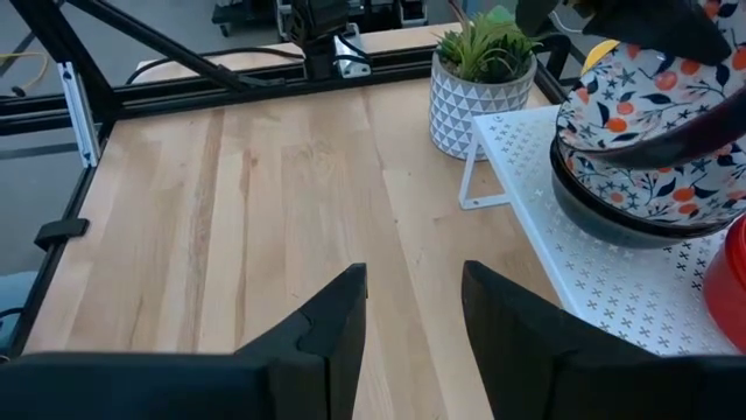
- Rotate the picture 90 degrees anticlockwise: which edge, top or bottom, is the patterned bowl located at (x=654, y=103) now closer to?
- Top
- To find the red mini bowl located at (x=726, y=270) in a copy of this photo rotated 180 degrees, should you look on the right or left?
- Left
